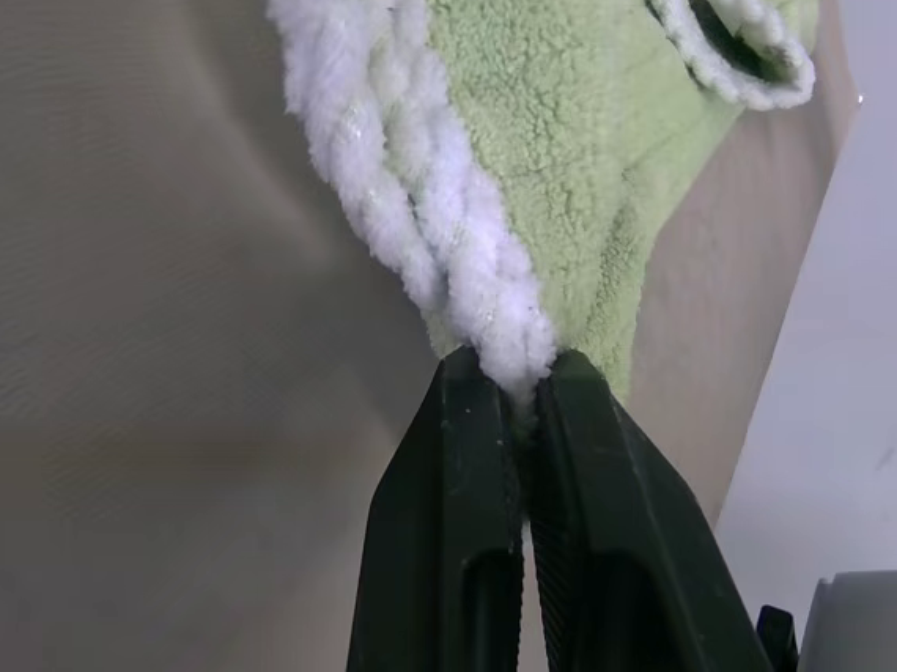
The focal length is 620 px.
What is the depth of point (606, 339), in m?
0.107
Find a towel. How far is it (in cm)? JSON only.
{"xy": [513, 88], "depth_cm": 9.3}
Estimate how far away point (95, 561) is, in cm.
7.6
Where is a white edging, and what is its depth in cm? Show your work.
Location: (411, 224)
Edges: (324, 179), (467, 135)
Span in the image = √((467 − 324)² + (179 − 135)²) = 150 px
Physical span ≈ 2.0 cm
Depth = focal length × physical span ÷ span in the image = 620 × 2.0 ÷ 150 = 8.3 cm
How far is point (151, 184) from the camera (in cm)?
8.1
